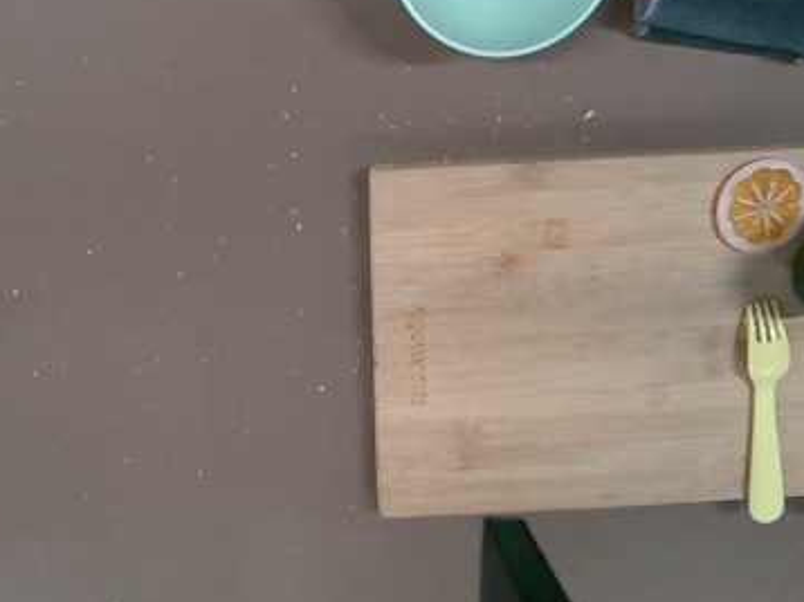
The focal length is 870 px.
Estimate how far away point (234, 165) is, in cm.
52.3
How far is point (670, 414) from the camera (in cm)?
55.4
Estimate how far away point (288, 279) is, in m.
0.544
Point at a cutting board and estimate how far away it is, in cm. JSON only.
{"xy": [558, 297], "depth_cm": 53.0}
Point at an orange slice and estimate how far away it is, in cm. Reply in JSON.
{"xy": [766, 196], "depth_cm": 51.1}
